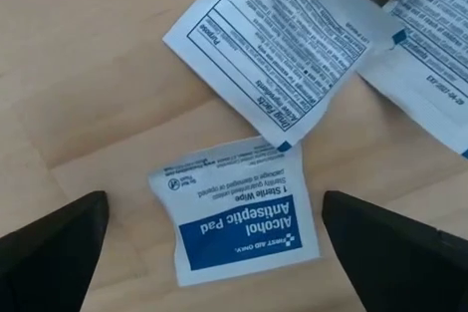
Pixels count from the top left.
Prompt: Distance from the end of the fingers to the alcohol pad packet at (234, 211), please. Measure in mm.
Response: 8 millimetres

